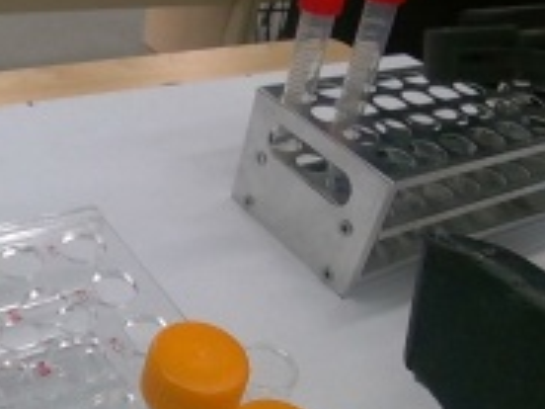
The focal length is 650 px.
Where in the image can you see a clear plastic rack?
(60,297)

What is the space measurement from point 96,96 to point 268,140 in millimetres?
177

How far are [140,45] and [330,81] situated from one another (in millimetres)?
2202

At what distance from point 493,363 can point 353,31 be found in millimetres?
1529

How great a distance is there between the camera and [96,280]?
21.4cm

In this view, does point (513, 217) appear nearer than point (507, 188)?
No

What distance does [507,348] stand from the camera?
87 millimetres

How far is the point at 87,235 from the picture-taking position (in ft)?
0.755

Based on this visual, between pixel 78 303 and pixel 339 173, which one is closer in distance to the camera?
pixel 78 303

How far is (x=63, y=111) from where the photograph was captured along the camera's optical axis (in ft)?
1.481

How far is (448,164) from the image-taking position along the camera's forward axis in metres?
0.339

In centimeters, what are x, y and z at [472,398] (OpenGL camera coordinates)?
(2.7, -2.7, -9.3)

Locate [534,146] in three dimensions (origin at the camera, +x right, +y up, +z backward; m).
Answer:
(0.134, 0.029, -0.380)

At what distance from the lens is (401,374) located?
314 millimetres

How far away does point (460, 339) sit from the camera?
96mm

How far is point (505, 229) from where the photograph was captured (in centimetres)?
43.1

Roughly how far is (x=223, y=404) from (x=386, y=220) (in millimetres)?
226
